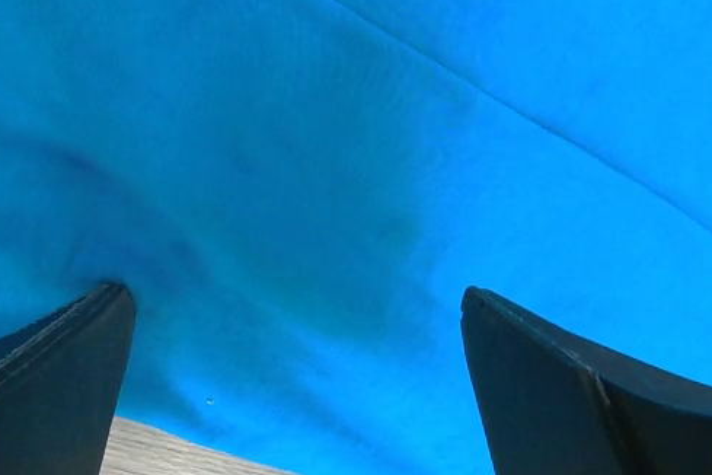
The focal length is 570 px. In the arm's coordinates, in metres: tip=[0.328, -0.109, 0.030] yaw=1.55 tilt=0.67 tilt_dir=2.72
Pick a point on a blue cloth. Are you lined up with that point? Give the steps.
Blue cloth: pixel (299, 110)
Spot straight below the gripper: (279, 282)
Error right in the image ≈ 0.005 m
Error up in the image ≈ 0.048 m
Image right, in the arm's axes = (cos(yaw), sin(yaw)) = (cos(1.55), sin(1.55)) = (0.021, 1.000)
Image up, in the arm's axes = (-sin(yaw), cos(yaw)) = (-1.000, 0.021)
Move = error right * image right + error up * image up = 0.005 * (0.021, 1.000) + 0.048 * (-1.000, 0.021) = (-0.048, 0.006) m
New position = tip + move = (0.328, -0.109) + (-0.048, 0.006) = (0.280, -0.103) m
Distance to move = sqrt((-0.048)^2 + 0.006^2) = 0.048 m
Lined up (within 0.02 m)? 0.048 >= 0.02, so no
